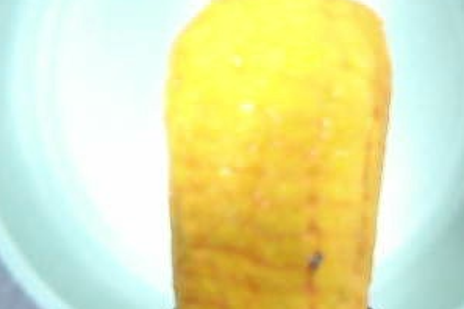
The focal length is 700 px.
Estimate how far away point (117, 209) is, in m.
0.249
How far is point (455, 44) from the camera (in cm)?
23.8
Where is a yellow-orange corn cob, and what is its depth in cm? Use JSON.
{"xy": [280, 67], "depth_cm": 9.4}
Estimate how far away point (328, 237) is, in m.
0.097
